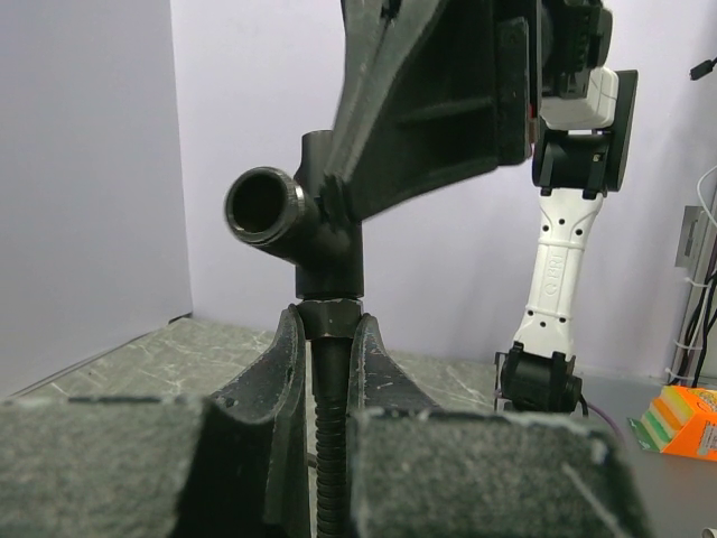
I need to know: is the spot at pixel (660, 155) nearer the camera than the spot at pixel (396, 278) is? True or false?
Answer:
True
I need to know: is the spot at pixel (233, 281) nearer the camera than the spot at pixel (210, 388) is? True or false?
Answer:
False
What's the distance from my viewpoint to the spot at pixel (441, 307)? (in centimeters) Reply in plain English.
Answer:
Looks like 86.7 centimetres.
